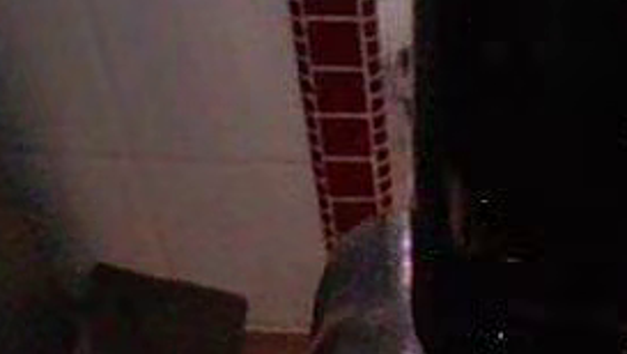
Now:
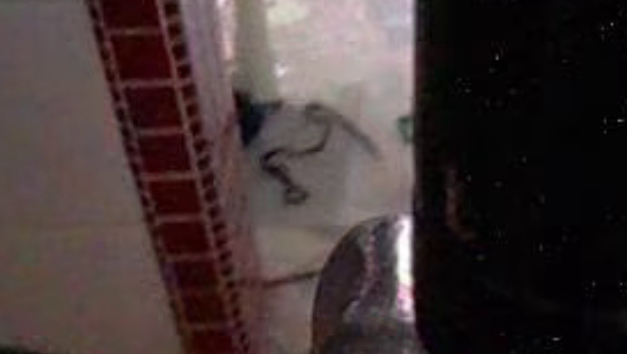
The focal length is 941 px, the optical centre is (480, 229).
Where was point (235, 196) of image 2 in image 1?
[400, 137]
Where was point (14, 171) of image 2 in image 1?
[189, 101]
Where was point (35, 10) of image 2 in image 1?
out of view
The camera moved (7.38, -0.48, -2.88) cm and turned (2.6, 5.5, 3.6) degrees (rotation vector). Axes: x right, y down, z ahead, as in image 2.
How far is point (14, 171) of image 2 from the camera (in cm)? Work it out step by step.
Match in image 1: (189, 101)
Lens distortion: small
Without the rotation = (189, 101) rotated by (-2.6, -5.5, -3.6) degrees = (82, 162)
Parallax in x = 82 − 14 = 68 px
Pixels from centre = 82 − 480 = -398 px
Depth = (focal length × move right − pixels from centre × move ahead) ÷ parallax = (941 × 7.38 − (-398) × (-2.88)) ÷ 68 = (6944.58 − 1146.24) ÷ 68 = 5798.34 ÷ 68 = 85.3 cm
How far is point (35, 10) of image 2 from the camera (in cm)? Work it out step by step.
Match in image 1: out of view, so can't triangulate
Estimated depth ≈ 73.2 cm
